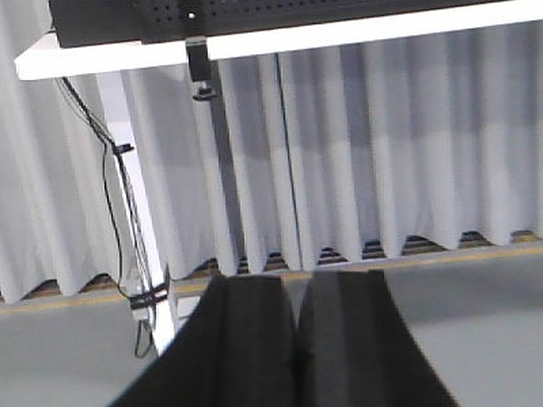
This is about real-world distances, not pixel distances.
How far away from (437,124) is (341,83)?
28.1cm

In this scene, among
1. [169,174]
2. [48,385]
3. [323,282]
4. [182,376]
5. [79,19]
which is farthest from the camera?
[169,174]

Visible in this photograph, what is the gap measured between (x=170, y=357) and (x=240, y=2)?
2.899 feet

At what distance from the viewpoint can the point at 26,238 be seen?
1.885m

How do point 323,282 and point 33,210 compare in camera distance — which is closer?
point 323,282

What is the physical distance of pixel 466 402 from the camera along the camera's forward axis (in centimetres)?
140.0

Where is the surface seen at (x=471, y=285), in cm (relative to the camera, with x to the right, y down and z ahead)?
(52.8, 21.5, 177.0)

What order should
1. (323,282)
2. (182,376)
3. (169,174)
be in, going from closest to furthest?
(182,376) → (323,282) → (169,174)

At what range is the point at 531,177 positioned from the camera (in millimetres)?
1825

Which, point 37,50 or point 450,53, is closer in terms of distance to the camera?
point 37,50

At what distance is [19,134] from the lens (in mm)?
1708

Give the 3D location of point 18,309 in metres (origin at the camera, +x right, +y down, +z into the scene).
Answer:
(-0.693, 0.289, 1.902)

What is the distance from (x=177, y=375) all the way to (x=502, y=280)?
180.3cm

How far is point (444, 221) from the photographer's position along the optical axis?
1.845 meters

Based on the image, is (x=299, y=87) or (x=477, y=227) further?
(x=477, y=227)

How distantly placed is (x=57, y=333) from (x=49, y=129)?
20.71 inches

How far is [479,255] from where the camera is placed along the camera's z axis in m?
1.878

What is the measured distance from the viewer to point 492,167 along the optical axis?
178.4cm

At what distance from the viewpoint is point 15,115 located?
66.32 inches

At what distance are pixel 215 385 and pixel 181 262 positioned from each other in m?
1.824

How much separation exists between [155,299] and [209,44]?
2.067 ft

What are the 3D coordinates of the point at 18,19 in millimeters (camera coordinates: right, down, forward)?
(-616, -450, 1629)

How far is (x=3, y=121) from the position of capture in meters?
1.742
